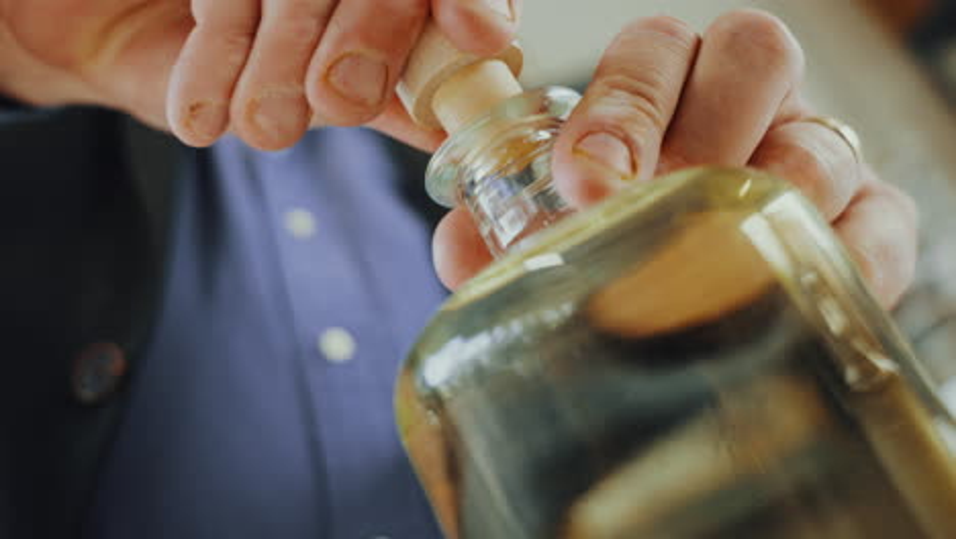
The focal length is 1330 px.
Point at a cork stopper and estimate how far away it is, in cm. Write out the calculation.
Position in the image: (456, 82)
Edge pixels: (399, 88), (519, 72)
Apparent span = √((519 - 399)² + (88 - 72)²) = 121 px
Physical span ≈ 2.8 cm
Depth = focal length · physical span / apparent span = 1330 · 2.8 / 121 = 30.8 cm
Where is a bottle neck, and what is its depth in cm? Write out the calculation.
Position in the image: (505, 168)
Edge pixels: (479, 229), (544, 88)
Apparent span = √((544 - 479)² + (229 - 88)²) = 155 px
Physical span ≈ 3.5 cm
Depth = focal length · physical span / apparent span = 1330 · 3.5 / 155 = 30.0 cm
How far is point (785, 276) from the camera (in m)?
0.266
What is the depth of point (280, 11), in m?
0.325
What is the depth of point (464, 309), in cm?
27.3
